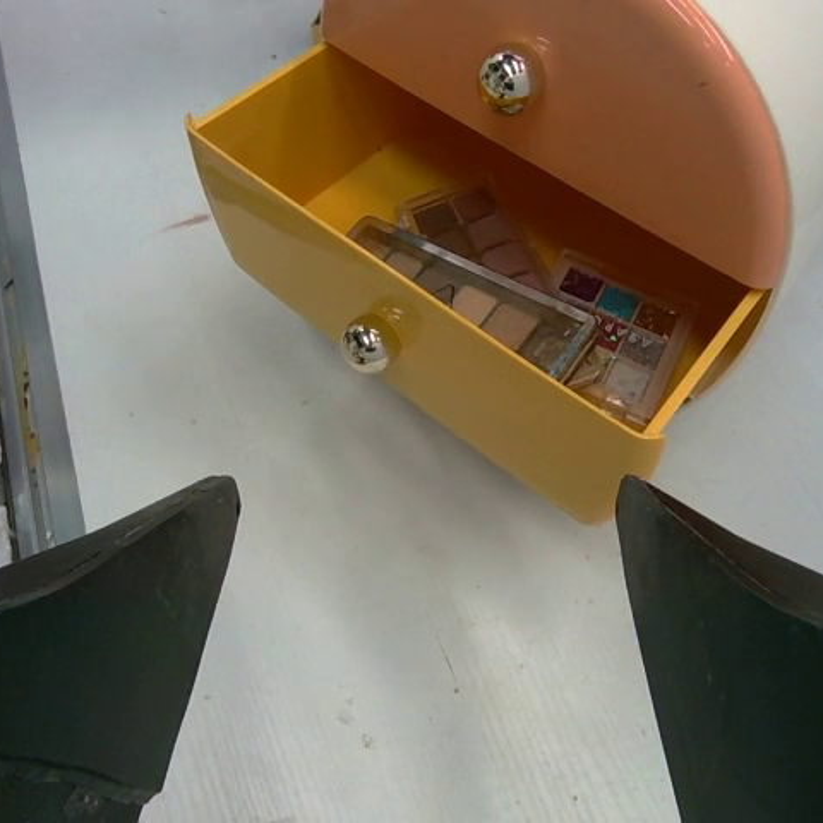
From the tips of the fingers, how far forward along the approach axis is the open yellow drawer @ (422,403) in centimetres? Roughly is fine. Leave out the unit.

11

